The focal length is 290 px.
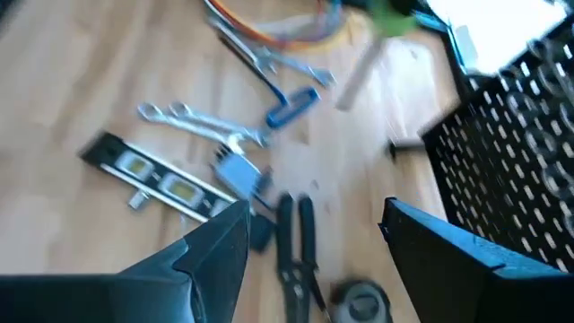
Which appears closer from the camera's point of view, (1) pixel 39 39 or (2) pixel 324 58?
(1) pixel 39 39

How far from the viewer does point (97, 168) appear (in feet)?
1.04

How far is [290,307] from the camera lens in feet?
1.01

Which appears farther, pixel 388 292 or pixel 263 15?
pixel 263 15

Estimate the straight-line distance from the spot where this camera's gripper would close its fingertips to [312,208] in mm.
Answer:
264

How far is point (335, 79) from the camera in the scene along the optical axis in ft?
1.61

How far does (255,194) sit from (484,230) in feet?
0.94

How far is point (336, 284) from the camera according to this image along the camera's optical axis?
342 millimetres

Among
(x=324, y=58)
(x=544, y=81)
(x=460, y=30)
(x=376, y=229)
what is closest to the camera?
(x=544, y=81)

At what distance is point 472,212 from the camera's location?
370 mm

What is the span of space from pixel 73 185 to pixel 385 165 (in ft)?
1.30

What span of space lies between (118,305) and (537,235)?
0.38 m

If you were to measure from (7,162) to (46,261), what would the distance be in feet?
0.37

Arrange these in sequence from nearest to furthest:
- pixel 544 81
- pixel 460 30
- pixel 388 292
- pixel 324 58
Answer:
pixel 544 81, pixel 388 292, pixel 324 58, pixel 460 30

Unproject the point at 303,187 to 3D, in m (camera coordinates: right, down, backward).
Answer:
(0.015, 0.031, -0.385)

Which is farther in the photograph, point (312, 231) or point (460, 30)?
point (460, 30)

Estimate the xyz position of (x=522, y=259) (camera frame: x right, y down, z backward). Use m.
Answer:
(0.049, 0.021, -0.062)

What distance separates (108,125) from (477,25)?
0.85 metres

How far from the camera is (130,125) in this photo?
13.77 inches

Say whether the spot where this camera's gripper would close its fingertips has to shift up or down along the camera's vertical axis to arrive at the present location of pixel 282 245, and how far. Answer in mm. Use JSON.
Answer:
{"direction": "down", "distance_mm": 76}

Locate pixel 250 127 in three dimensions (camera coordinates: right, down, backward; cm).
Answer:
(-5.7, -4.8, -39.9)

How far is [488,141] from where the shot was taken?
34.9cm

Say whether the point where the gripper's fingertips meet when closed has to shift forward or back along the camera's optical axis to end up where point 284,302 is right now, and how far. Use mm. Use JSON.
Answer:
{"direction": "forward", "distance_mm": 205}

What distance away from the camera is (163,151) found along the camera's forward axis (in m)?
0.35

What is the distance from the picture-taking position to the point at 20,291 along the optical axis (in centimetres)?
3.5

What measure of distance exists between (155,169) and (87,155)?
7.3 cm

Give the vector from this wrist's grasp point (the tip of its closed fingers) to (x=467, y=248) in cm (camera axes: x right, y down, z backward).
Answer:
(3.0, 0.1, 4.2)
